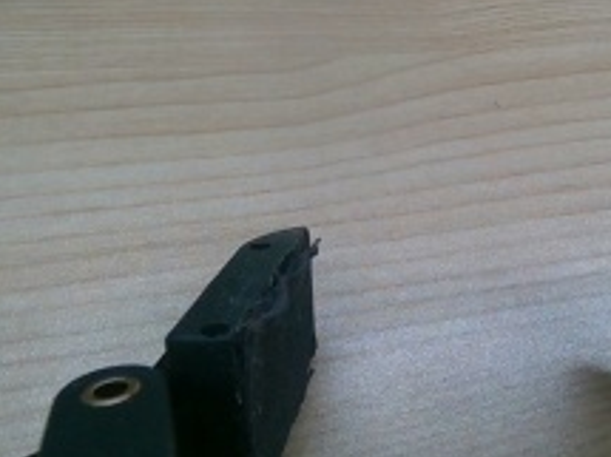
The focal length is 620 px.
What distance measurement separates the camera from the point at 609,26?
160 mm

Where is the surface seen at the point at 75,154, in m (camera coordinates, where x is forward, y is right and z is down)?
(0.140, -0.047, -0.015)

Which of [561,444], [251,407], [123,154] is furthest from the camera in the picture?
[123,154]

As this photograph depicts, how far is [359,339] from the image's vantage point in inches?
4.32

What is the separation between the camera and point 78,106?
0.489ft

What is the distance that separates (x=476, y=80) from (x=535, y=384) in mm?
79

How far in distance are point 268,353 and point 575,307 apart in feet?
0.214

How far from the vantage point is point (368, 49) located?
157 mm

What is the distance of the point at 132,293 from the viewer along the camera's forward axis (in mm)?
119

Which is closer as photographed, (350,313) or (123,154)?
(350,313)

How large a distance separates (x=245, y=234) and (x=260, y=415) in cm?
5.7

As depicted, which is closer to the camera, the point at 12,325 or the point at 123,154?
the point at 12,325

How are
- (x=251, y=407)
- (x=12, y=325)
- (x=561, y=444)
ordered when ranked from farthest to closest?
1. (x=12, y=325)
2. (x=561, y=444)
3. (x=251, y=407)

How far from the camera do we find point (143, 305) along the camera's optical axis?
0.384 ft

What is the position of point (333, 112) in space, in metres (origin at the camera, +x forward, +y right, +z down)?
(0.144, 0.007, -0.027)

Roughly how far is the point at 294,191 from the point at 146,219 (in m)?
0.029

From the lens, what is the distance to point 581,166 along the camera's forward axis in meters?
0.131

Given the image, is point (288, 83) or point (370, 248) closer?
point (370, 248)

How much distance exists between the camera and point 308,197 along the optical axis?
130 millimetres

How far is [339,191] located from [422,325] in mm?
35

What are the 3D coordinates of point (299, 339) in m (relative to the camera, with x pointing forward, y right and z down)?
(0.087, 0.000, 0.015)

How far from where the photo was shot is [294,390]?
0.088m

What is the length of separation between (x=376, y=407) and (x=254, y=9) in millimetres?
113
